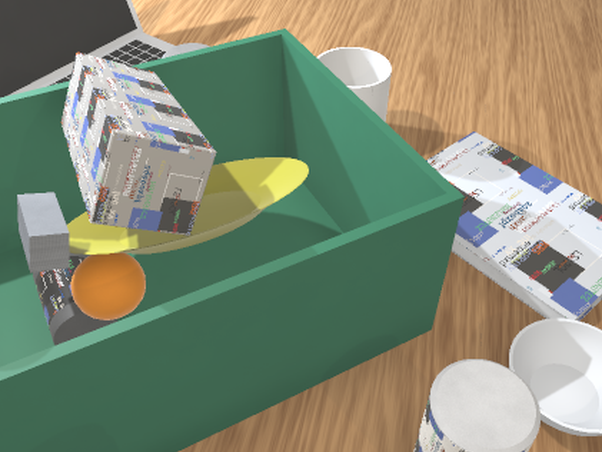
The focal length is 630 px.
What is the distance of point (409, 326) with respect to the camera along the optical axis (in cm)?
57.1

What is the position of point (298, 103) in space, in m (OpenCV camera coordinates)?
(-0.003, -0.132, 0.679)

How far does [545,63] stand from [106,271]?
741mm

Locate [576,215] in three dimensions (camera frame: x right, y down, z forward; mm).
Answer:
(303, -12, 684)

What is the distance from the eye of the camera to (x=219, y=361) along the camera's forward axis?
1.508ft

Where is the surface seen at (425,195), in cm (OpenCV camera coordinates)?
(10.1, -2.5, 51.0)

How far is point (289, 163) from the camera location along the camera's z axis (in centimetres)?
60.1

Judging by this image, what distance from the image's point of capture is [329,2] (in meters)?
1.090

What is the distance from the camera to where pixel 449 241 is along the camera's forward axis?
0.509m

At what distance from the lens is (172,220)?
45.3cm

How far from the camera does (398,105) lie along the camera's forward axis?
0.867 metres

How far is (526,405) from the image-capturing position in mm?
419

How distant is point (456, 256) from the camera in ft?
2.181
